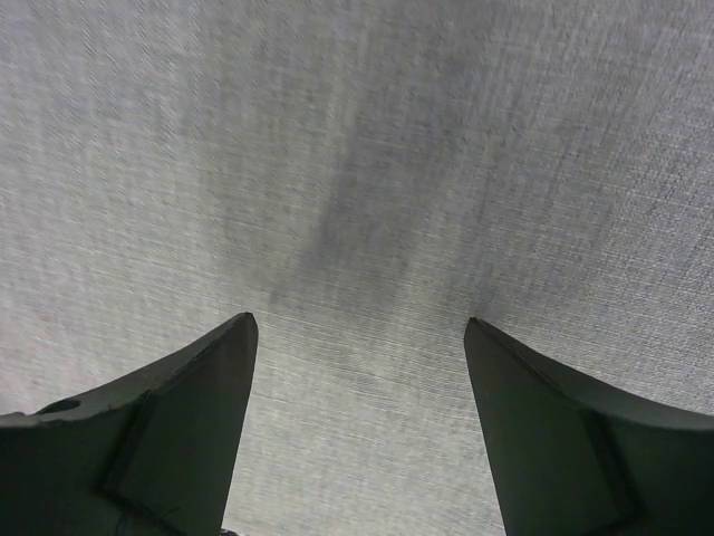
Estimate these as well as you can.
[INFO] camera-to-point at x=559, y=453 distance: 8cm
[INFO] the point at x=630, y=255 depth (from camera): 13cm
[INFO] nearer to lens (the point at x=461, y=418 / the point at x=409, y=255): the point at x=409, y=255
